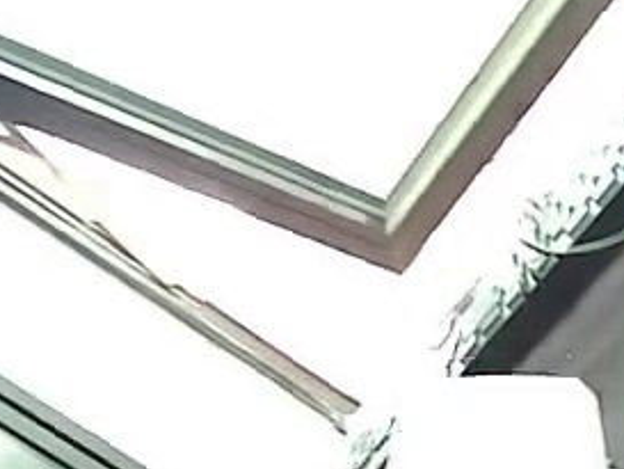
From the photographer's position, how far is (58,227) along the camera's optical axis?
2.879 feet

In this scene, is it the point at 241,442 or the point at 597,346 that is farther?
the point at 241,442

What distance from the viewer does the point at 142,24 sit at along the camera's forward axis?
78.7cm

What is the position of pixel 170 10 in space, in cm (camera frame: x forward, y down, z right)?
(77.0, -15.5, -9.6)

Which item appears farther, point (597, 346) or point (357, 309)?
point (357, 309)

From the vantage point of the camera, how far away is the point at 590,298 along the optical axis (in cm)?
61.5

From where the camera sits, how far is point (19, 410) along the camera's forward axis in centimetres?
79.4

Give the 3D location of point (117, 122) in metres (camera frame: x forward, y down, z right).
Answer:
(0.815, -0.081, -0.141)

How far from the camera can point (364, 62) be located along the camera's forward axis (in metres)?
0.74

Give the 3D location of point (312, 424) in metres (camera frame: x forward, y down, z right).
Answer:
(0.855, 0.157, -0.001)

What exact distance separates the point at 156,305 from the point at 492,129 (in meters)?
0.33

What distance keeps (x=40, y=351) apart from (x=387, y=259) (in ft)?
0.88

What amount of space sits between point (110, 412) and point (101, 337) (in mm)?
65

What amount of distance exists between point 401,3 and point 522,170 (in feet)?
0.45

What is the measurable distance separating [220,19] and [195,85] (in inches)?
2.43

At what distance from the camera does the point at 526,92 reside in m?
0.68

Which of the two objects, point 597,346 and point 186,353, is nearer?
point 597,346

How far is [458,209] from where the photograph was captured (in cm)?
74.8

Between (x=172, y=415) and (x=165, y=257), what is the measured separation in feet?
0.45

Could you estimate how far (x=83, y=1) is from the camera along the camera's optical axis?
79.4 centimetres

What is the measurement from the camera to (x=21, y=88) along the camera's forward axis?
2.731ft
